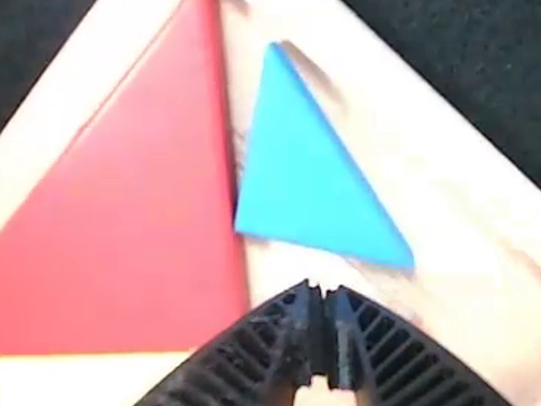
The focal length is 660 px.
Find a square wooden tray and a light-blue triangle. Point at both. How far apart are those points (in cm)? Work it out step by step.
Square wooden tray: pixel (450, 151), depth ≈ 13.0 cm
Light-blue triangle: pixel (305, 175), depth ≈ 13.2 cm
Difference across the image ≈ 2.9 cm
Depth difference = 13.2 - 13.0 = 0.2 cm
Total distance = sqrt(difference across the image^2 + depth difference^2) = sqrt(2.9^2 + 0.2^2) = 2.9 cm
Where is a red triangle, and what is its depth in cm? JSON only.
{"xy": [115, 227], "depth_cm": 13.4}
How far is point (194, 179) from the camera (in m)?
0.13
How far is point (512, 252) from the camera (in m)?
0.14
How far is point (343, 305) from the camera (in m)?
0.12
